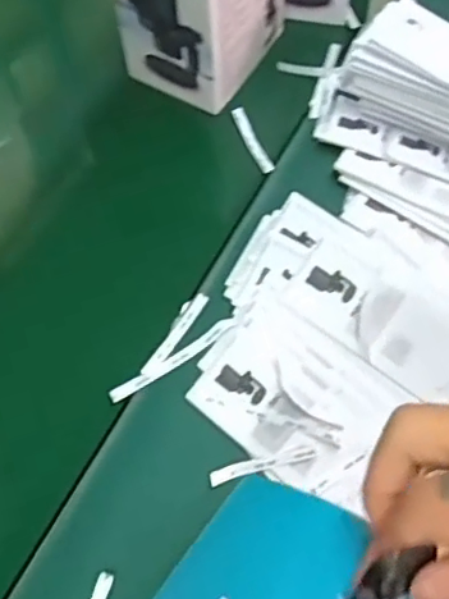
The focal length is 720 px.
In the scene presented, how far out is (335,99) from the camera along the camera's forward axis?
757 millimetres

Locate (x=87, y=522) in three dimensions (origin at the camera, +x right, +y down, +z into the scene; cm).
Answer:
(-10.4, 17.0, 58.6)

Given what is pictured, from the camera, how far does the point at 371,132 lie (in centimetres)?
73.3

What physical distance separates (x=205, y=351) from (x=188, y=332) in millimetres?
25

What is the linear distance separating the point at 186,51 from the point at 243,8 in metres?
0.072

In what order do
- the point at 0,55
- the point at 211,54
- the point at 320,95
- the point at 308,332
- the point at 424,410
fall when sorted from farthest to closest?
the point at 0,55 > the point at 320,95 > the point at 211,54 > the point at 308,332 > the point at 424,410

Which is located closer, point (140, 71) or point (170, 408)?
point (170, 408)

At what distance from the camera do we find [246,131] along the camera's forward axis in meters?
0.757

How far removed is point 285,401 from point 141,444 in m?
0.122

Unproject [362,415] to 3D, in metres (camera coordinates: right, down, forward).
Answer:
(0.113, 0.093, 0.594)

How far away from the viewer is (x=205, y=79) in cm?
72.6

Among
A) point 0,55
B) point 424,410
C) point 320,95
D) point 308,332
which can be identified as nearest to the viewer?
point 424,410

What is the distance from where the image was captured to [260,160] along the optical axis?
73.4cm

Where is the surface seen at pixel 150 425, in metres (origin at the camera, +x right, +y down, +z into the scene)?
(-0.060, 0.103, 0.618)

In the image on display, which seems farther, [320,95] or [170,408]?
[320,95]

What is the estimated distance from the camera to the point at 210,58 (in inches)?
27.32

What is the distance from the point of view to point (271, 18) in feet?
2.532

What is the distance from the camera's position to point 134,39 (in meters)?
0.732

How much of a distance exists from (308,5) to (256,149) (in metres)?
0.196

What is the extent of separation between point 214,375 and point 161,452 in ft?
0.245

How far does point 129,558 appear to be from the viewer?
0.576 metres

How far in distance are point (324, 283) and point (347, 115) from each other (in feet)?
0.724

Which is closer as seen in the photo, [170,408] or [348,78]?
[170,408]
